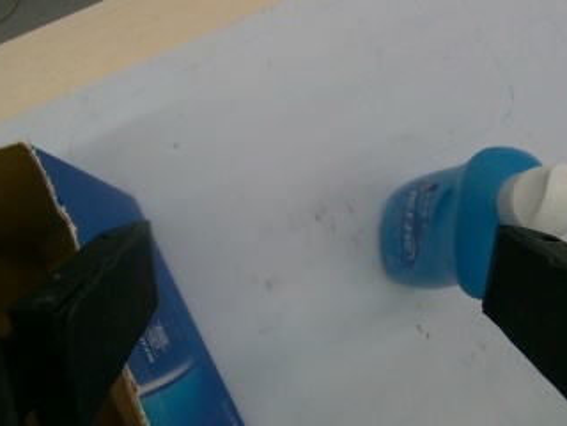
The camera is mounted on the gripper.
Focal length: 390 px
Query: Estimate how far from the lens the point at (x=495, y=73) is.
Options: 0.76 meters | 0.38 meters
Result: 0.38 meters
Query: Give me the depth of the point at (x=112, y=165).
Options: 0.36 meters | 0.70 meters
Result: 0.36 meters
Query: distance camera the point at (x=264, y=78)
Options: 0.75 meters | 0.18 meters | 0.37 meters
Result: 0.37 meters
